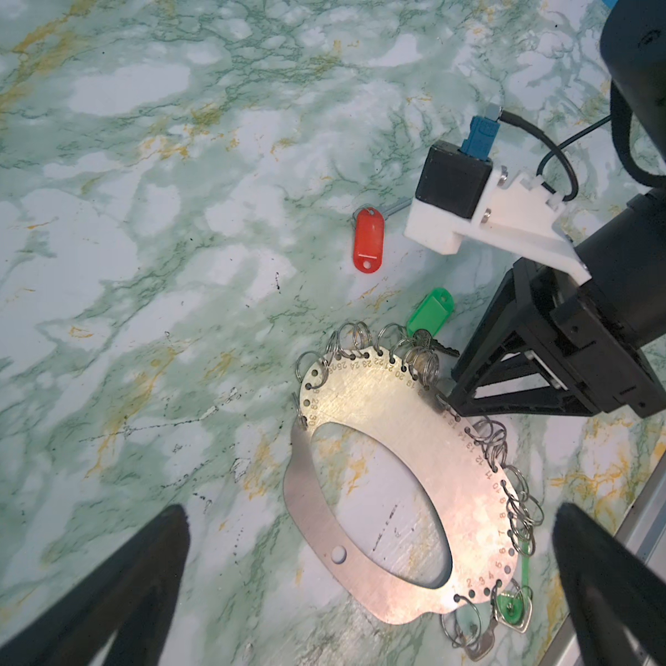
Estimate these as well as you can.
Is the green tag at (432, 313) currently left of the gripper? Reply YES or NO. NO
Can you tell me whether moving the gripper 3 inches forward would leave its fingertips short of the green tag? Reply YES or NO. YES
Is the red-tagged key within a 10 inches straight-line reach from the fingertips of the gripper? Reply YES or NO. YES
